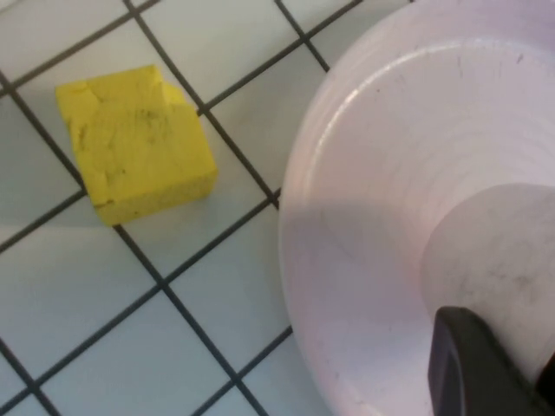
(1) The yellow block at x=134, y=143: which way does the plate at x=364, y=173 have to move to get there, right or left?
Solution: left
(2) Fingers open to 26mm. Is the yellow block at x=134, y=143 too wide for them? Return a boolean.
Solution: true
